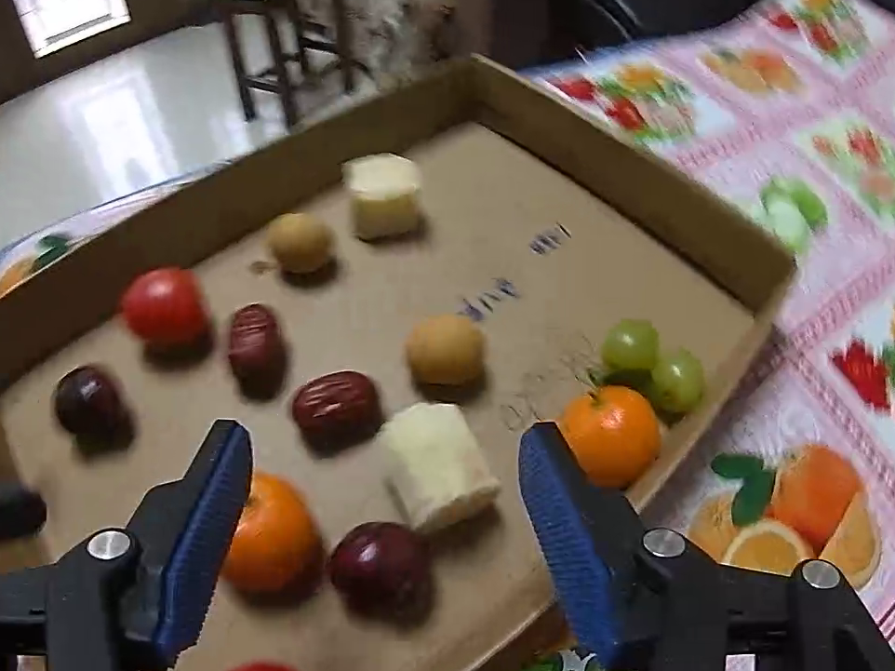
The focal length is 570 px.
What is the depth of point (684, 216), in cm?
23.2
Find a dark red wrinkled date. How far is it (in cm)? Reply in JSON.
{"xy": [338, 409], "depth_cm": 18.5}
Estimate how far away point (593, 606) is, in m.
0.069
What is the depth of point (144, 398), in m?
0.210
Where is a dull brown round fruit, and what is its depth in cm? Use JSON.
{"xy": [447, 347], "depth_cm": 19.3}
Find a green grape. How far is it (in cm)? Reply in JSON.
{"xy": [679, 384], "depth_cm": 18.2}
